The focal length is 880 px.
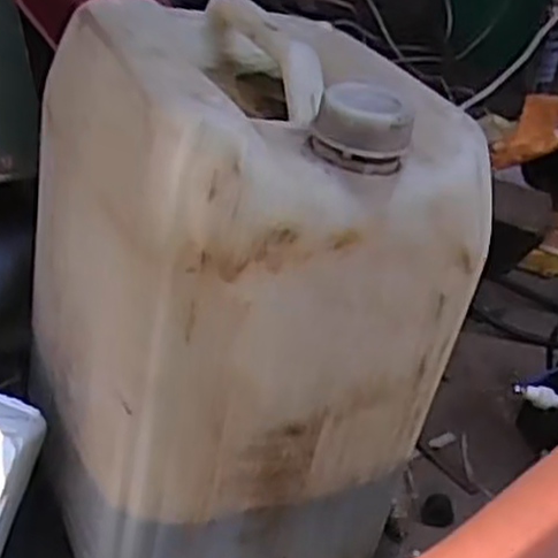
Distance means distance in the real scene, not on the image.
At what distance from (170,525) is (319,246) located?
0.196 meters

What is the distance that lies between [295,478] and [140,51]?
0.262 metres

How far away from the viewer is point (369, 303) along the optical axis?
1.601ft

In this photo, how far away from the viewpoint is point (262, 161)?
44.3cm

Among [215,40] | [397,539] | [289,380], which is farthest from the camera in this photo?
[397,539]

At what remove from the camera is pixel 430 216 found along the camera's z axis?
478 millimetres

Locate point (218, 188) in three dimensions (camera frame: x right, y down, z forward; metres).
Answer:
(-0.029, -0.043, 0.434)

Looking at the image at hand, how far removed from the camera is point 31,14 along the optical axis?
2.792ft

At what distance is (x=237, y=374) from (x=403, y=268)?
0.351ft

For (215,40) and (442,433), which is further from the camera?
(442,433)

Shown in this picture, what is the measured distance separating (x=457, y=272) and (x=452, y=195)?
0.154ft

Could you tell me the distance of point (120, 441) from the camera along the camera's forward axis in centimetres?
51.0

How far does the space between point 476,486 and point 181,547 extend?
0.370 metres

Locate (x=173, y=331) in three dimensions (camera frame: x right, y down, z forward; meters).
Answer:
(-0.055, 0.028, 0.457)

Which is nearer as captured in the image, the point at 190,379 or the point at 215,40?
the point at 190,379

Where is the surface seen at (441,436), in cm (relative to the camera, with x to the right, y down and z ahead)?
(16.1, 15.7, 86.0)

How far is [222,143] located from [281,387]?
5.55 inches

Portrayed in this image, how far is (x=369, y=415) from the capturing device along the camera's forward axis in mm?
531

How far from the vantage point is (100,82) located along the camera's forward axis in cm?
50.8

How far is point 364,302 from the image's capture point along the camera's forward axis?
1.594 feet

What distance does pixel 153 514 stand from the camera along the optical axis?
516 millimetres

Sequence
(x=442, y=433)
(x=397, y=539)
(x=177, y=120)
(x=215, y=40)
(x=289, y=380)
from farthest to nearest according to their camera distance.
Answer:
(x=442, y=433)
(x=397, y=539)
(x=215, y=40)
(x=289, y=380)
(x=177, y=120)
